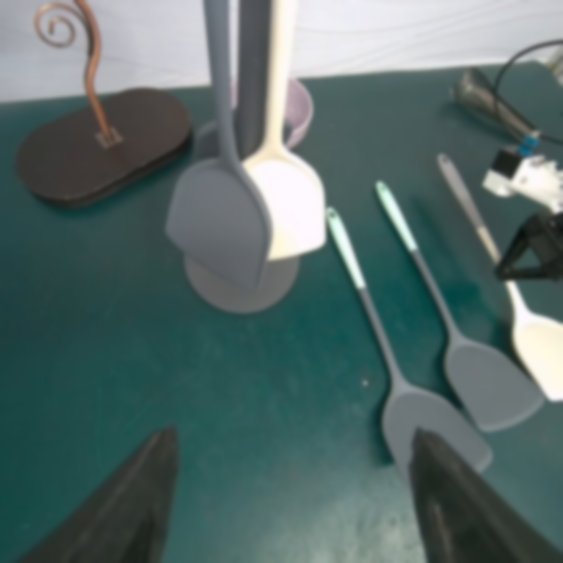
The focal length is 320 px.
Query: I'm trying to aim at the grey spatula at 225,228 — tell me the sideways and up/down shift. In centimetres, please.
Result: In the wrist camera view, aligning the jaws with the grey spatula at 225,228 takes a move of 5.3 cm to the left and 0.6 cm up.
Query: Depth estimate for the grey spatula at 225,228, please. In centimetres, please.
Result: The grey spatula at 225,228 has a depth from the camera of 24.3 cm.
